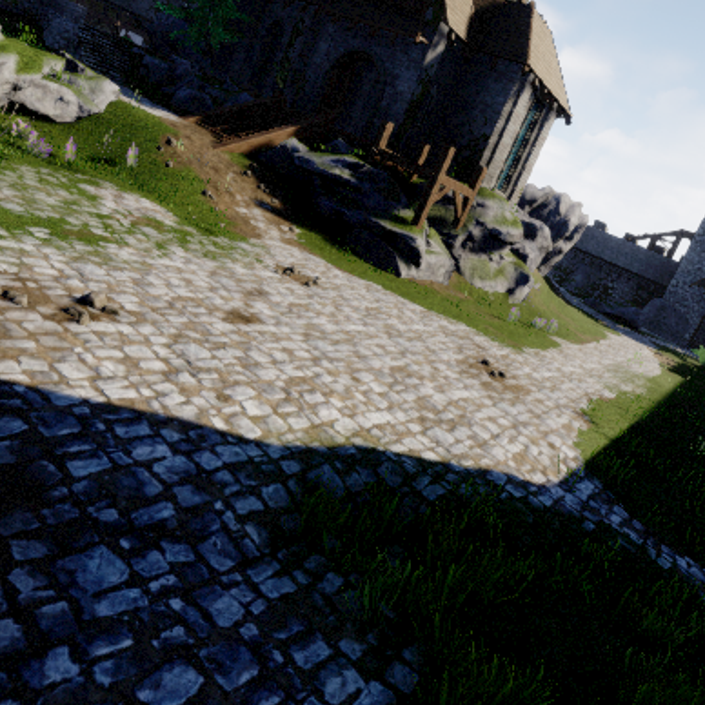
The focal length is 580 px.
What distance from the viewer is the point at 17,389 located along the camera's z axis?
6.14 m

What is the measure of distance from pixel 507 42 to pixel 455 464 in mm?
22731

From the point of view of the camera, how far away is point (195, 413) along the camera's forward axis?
6.97 metres

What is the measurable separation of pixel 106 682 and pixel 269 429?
353 cm

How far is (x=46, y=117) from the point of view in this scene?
18.3m

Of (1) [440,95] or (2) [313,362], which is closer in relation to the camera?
(2) [313,362]

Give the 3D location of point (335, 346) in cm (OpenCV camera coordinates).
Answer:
(-26, -17, 1088)

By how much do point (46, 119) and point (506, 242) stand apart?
17.2m

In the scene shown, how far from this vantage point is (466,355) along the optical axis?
13992 mm

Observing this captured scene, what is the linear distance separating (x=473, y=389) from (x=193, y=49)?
28072mm

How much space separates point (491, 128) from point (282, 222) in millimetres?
11615

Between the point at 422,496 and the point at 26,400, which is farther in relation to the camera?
the point at 422,496

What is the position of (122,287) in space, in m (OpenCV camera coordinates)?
(-3.53, -1.07, 9.55)

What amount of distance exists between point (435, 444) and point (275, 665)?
4.69 m

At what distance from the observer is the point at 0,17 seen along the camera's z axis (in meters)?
28.0

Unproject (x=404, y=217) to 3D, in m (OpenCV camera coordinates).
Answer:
(2.00, -5.13, 21.29)

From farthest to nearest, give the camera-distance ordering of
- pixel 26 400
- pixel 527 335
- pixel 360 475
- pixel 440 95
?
pixel 440 95, pixel 527 335, pixel 360 475, pixel 26 400

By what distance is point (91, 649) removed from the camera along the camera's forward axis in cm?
426

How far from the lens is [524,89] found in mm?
24611

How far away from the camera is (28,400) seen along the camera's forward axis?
6059 millimetres

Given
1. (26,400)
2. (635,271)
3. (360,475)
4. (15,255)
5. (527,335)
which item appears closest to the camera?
(26,400)

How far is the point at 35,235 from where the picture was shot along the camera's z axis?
33.7 feet

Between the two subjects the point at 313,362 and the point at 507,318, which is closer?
the point at 313,362
